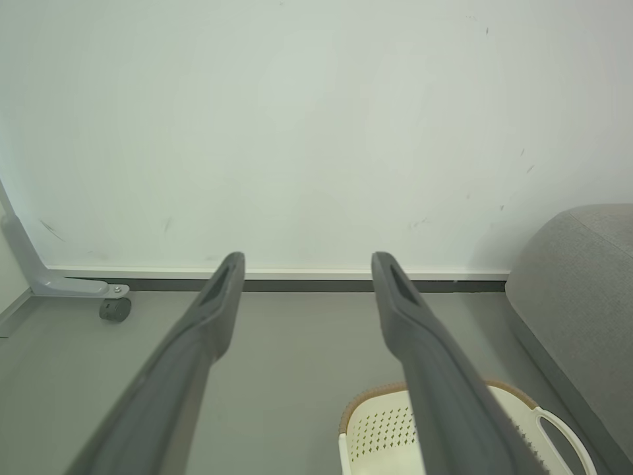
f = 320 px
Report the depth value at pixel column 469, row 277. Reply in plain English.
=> Looking through the camera, pixel column 469, row 277 is about 820 mm away.
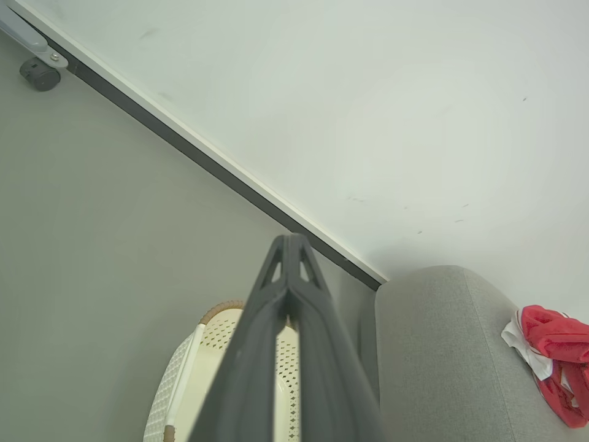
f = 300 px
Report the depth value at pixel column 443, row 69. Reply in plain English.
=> Looking through the camera, pixel column 443, row 69 is about 545 mm away.
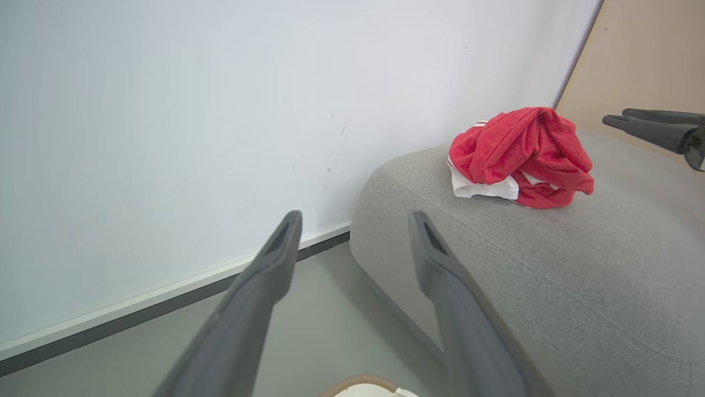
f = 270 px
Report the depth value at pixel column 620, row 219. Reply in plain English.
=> Looking through the camera, pixel column 620, row 219 is about 404 mm away.
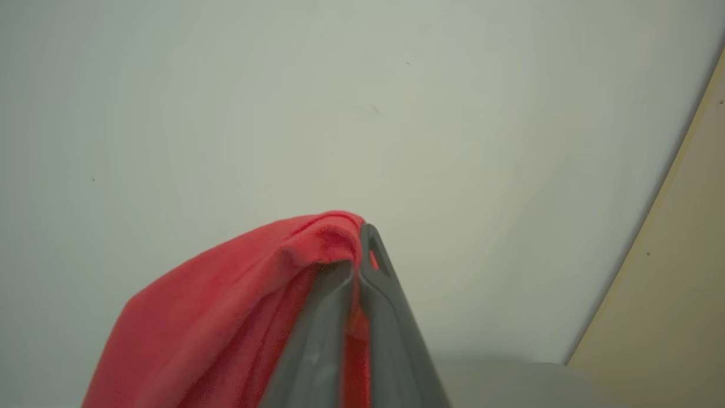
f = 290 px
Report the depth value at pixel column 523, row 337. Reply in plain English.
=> Looking through the camera, pixel column 523, row 337 is about 796 mm away.
